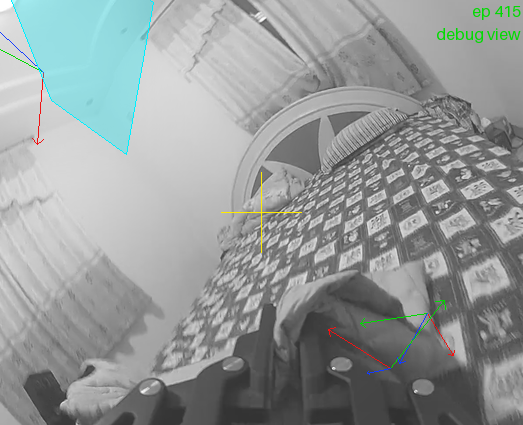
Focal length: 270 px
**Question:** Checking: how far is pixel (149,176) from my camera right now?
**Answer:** 8.8 ft

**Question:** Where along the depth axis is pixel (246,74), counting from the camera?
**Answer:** 6.3 ft

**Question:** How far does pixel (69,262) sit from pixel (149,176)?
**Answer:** 4.4 ft

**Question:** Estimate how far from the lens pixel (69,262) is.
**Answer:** 5.2 ft

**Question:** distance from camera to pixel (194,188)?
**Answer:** 8.3 ft

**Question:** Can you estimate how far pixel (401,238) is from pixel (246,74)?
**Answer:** 6.1 ft

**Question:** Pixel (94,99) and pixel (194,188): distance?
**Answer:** 5.2 ft

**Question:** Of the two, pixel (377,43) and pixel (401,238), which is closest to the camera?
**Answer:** Pixel (401,238)

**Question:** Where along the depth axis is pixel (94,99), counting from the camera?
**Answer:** 7.6 ft

